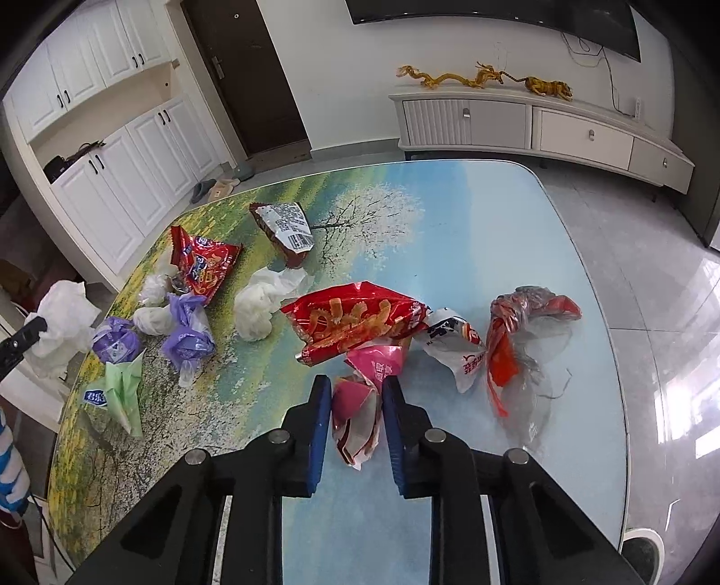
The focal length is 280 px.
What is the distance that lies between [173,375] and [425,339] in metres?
0.199

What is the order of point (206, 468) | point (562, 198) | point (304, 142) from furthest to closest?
point (304, 142)
point (562, 198)
point (206, 468)

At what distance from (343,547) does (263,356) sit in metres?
0.131

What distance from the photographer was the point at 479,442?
116mm

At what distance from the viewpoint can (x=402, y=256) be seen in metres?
0.204

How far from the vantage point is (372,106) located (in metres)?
1.201

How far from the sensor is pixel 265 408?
0.156 m

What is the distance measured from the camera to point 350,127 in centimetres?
134.7

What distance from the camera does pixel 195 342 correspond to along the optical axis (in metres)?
0.168

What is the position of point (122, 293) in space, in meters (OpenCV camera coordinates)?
(-0.369, -0.031, 0.322)

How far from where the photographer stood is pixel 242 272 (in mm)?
245

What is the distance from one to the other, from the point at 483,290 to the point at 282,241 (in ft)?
0.491

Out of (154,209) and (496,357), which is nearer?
(496,357)

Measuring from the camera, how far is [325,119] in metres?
1.332

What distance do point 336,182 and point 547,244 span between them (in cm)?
24.2

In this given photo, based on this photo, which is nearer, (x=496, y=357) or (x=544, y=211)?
(x=496, y=357)

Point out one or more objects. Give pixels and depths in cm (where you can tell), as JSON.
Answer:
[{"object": "white TV cabinet", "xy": [540, 126], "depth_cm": 80.9}, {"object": "white wad", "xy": [261, 306], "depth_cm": 18.2}, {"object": "red-and-clear plastic bag", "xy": [522, 342]}, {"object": "big red snack bag", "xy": [356, 324], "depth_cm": 13.0}, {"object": "green wrapper", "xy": [124, 392], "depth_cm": 15.9}, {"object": "brown packet", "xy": [284, 230], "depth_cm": 21.2}]

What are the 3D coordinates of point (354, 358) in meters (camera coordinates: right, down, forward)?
(0.000, 0.020, 0.123)
